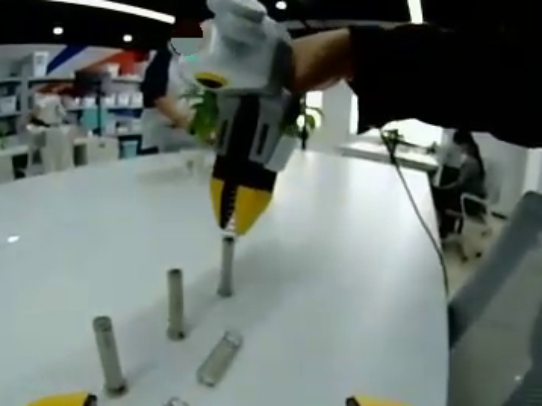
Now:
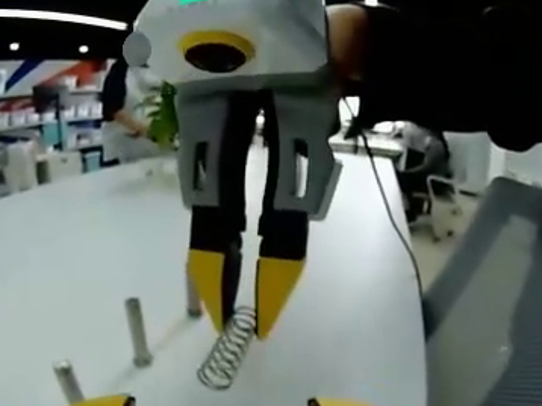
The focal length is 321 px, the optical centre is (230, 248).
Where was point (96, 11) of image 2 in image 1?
[142, 2]
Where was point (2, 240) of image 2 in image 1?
[38, 212]
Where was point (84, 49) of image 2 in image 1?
[128, 38]
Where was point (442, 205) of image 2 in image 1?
[473, 225]
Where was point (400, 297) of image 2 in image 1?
[427, 297]
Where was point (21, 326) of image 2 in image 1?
[54, 292]
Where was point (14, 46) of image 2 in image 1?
[58, 30]
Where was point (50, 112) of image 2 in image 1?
[91, 98]
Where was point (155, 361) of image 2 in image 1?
[187, 334]
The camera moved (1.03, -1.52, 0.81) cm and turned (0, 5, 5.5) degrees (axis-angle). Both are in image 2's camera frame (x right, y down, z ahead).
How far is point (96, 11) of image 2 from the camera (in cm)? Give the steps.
Same point in image 1: (142, 2)
Lens distortion: too large to triangulate
Depth ~ 309.8 cm
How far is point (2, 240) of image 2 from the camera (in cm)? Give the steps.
Same point in image 1: (38, 212)
Lens distortion: too large to triangulate
Depth ~ 52.0 cm
